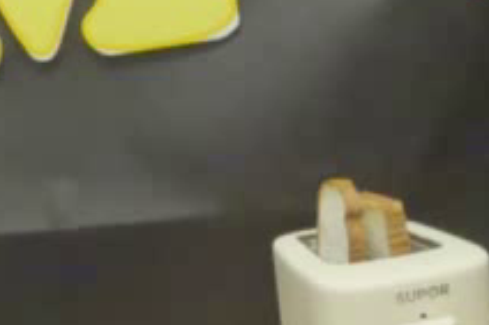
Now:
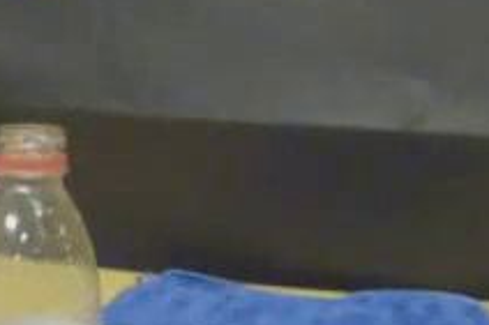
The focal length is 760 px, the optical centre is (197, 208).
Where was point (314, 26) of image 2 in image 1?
out of view
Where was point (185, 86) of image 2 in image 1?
out of view
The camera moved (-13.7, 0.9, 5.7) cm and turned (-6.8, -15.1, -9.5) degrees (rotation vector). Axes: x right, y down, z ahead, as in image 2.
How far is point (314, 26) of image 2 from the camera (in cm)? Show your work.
In image 1: out of view, so can't triangulate
Estimated depth ≈ 75.3 cm
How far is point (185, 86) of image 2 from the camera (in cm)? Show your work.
In image 1: out of view, so can't triangulate
Estimated depth ≈ 82.5 cm
